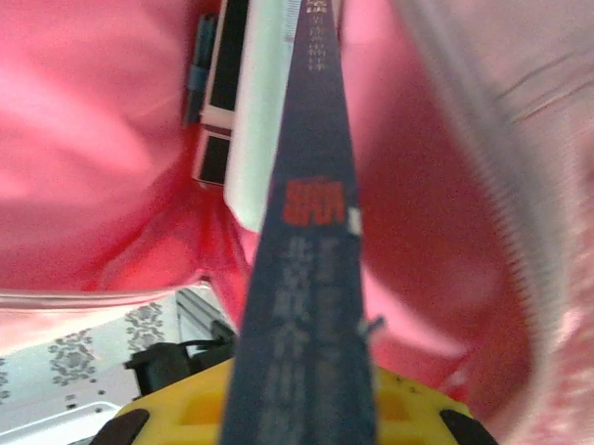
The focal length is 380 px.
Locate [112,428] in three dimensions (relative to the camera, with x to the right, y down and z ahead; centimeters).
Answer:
(-2.9, 3.2, 5.9)

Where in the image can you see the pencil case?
(258,111)

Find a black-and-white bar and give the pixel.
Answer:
(219, 92)

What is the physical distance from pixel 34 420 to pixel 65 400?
3.0 centimetres

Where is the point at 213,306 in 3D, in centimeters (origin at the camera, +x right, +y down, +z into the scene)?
(-13.5, 13.7, 62.1)

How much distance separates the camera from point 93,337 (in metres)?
0.711

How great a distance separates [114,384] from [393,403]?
472 mm

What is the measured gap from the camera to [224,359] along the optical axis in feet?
1.684

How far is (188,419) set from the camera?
66mm

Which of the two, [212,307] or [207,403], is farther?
[212,307]

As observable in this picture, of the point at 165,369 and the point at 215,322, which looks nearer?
the point at 165,369

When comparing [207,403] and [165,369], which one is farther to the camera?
[165,369]

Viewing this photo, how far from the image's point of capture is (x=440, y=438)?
0.183 feet

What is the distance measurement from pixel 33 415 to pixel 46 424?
0.017 m

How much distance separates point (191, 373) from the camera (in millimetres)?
472

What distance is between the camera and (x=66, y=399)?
42.2cm

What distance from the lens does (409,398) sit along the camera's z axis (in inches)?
2.65

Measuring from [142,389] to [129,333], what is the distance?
1.109 ft

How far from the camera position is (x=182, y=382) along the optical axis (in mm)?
74
